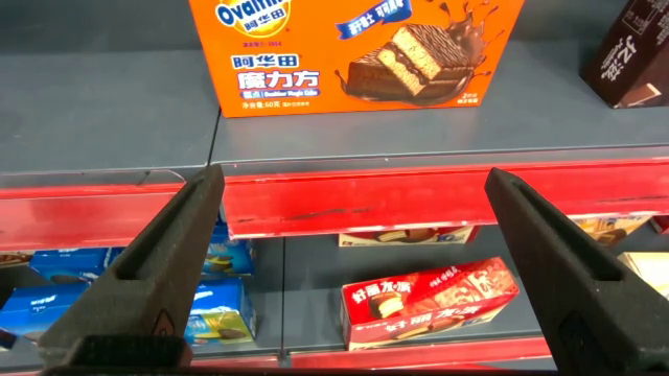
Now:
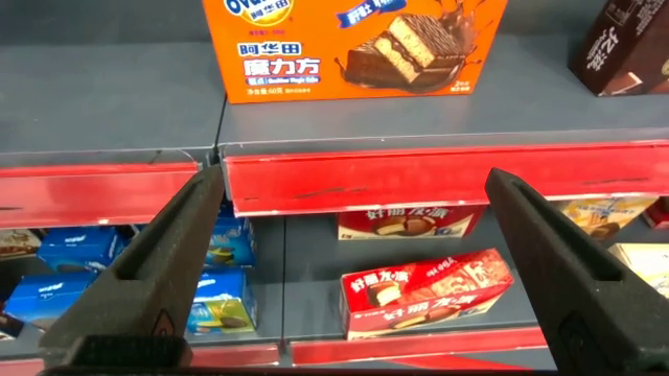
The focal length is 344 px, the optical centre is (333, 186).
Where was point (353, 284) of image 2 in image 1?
[355, 295]
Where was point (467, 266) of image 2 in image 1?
[471, 276]
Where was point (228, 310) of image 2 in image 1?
[226, 322]
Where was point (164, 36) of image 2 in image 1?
[156, 43]
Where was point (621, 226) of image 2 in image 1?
[628, 232]
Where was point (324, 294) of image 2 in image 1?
[324, 302]
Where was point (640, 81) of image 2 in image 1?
[658, 93]
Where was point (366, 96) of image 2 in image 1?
[368, 109]
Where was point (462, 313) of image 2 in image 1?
[466, 323]
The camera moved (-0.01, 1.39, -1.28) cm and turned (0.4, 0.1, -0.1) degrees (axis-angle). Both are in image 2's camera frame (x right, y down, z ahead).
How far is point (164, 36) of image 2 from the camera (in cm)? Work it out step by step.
Match in image 1: (156, 43)
Lens distortion: small
Without the rotation = (156, 43) rotated by (-0.4, -0.1, 0.1) degrees = (156, 45)
Disparity in y = 45 - 36 = 9 px, too small to triangulate
Estimated depth ≈ 29.1 cm
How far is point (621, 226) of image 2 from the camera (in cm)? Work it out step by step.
Match in image 1: (628, 232)
Lens distortion: small
Without the rotation = (628, 232) rotated by (-0.4, -0.1, 0.1) degrees = (627, 235)
Disparity in y = 235 - 226 = 9 px, too small to triangulate
Estimated depth ≈ 56.5 cm
